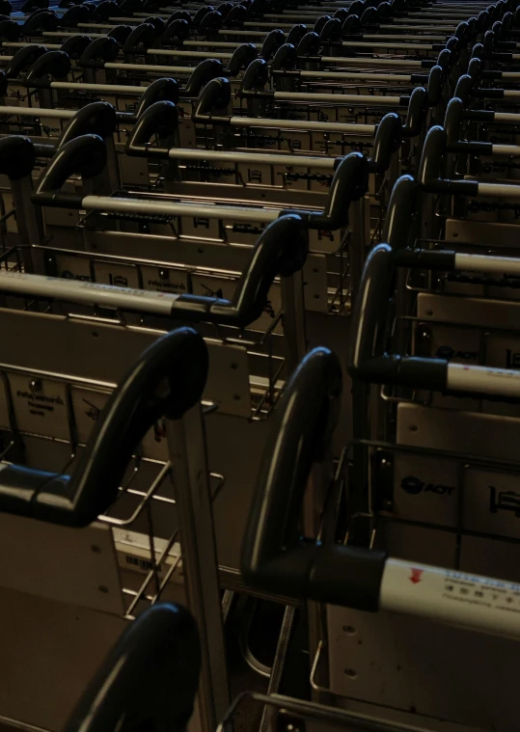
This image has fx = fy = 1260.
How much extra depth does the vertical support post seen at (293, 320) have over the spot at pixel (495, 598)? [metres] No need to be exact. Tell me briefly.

Roughly 0.7 meters farther from the camera.

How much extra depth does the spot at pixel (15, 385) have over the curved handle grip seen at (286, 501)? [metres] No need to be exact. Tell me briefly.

Roughly 0.6 meters farther from the camera.

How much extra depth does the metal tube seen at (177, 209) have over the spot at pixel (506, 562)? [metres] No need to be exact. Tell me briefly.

Roughly 0.3 meters farther from the camera.

